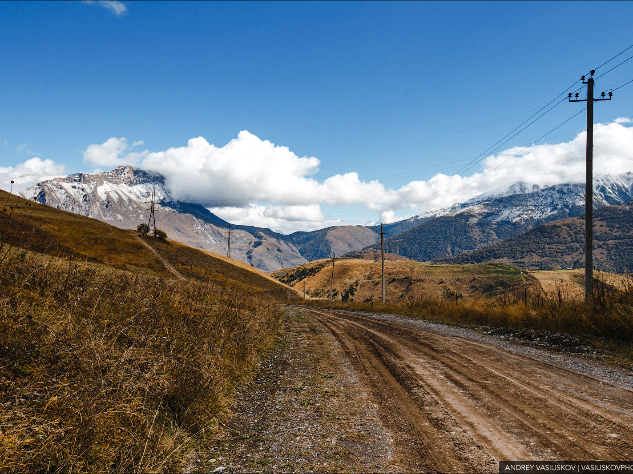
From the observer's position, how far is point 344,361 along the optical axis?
8.83 m

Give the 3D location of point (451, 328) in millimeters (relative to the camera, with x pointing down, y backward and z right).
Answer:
(4274, -15496, 6259)

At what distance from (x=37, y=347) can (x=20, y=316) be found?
1.18 metres

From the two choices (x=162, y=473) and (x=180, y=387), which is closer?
(x=162, y=473)

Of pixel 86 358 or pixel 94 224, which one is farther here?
pixel 94 224

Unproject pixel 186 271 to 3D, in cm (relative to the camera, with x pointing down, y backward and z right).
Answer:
(530, -4896, -1964)

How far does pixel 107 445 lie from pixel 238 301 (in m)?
9.25

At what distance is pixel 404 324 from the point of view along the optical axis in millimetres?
17253

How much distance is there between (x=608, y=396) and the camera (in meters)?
5.84

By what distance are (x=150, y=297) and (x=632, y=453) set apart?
8.78m

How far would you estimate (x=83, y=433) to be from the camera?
3.20 m

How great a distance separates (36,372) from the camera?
13.3ft

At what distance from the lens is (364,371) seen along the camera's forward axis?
306 inches

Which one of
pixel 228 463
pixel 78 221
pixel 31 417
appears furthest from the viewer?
pixel 78 221

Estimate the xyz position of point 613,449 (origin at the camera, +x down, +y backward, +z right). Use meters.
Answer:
(2.57, -4.05, 3.56)

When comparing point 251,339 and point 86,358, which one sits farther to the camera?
point 251,339

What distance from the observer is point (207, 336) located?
23.7ft

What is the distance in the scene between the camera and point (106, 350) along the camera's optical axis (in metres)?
4.74

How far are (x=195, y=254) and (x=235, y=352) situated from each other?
66662 millimetres

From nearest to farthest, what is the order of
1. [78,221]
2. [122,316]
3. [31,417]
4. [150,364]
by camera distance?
[31,417], [150,364], [122,316], [78,221]

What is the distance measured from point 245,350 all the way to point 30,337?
466 centimetres

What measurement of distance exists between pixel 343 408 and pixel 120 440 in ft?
10.8

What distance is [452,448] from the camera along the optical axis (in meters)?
4.08
